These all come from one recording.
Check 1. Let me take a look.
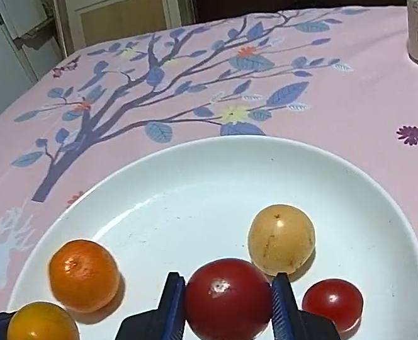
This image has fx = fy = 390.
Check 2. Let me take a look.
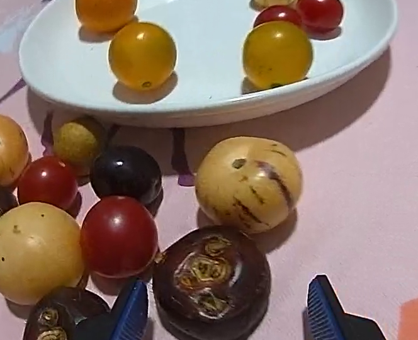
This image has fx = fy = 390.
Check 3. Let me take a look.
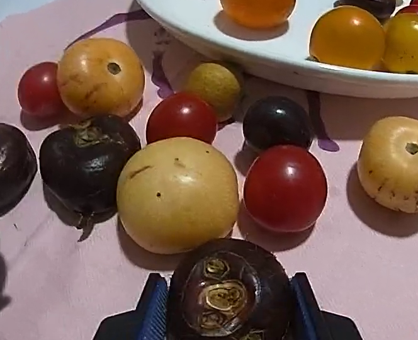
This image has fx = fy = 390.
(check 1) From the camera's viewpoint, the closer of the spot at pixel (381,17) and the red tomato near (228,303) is the red tomato near (228,303).
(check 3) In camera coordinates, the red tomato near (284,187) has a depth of 12.9 cm.
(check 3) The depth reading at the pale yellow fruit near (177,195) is 12.0 cm.
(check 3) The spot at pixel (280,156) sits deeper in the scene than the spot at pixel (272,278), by 2.4 cm.
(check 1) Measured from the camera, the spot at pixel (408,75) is 36.2 cm away.
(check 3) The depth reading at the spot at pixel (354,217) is 14.7 cm.
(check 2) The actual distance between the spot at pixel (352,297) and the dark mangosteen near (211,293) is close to 5.4 cm.
